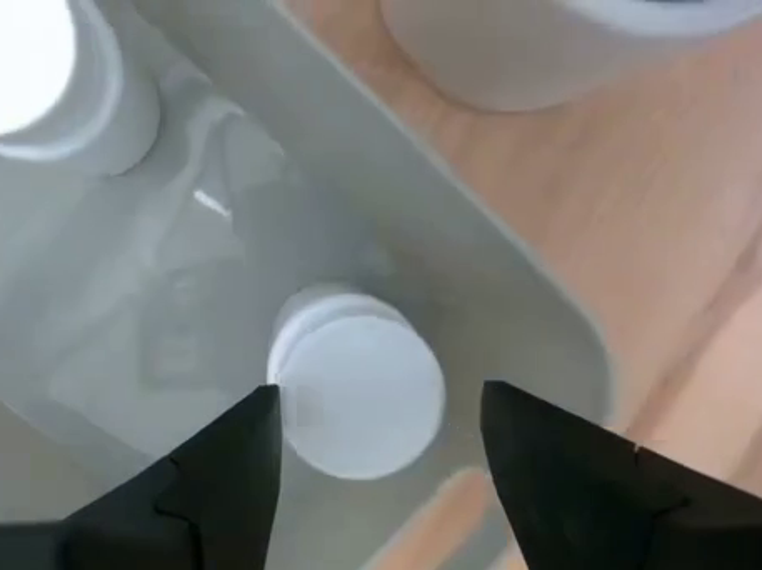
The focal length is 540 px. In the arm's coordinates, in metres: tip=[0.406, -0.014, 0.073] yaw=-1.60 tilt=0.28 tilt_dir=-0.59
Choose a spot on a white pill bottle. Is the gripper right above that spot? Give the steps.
White pill bottle: at (357, 387)
Spot straight below the gripper: (375, 396)
Error right in the image ≈ -0.004 m
Error up in the image ≈ 0.002 m
Image right, in the arm's axes = (cos(yaw), sin(yaw)) = (cos(-1.60), sin(-1.60)) = (-0.029, -1.000)
Image up, in the arm's axes = (-sin(yaw), cos(yaw)) = (1.000, -0.029)
Move = error right · image right + error up · image up = -0.004 · (-0.029, -1.000) + 0.002 · (1.000, -0.029) = (0.002, 0.004) m
Target = tip + move = (0.406, -0.014) + (0.002, 0.004) = (0.408, -0.010) m
Distance to move = √(0.002² + 0.004²) = 0.004 m
Lined up (within 0.02 m)? 0.004 < 0.02, so yes
